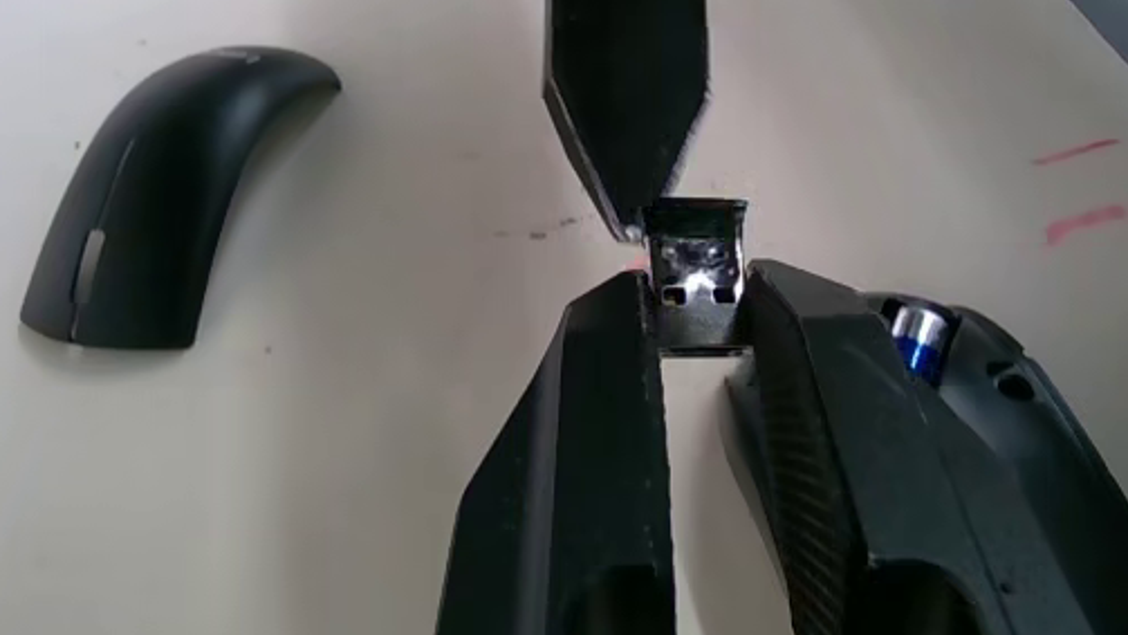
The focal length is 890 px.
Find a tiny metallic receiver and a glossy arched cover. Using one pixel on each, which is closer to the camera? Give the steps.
Tiny metallic receiver: pixel (694, 270), depth ≈ 10.5 cm
Glossy arched cover: pixel (167, 191), depth ≈ 22.8 cm
Depths: 10.5 < 22.8
Closer to the camera: tiny metallic receiver
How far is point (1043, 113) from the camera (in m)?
0.226
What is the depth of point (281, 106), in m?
0.263
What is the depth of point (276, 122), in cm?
26.5
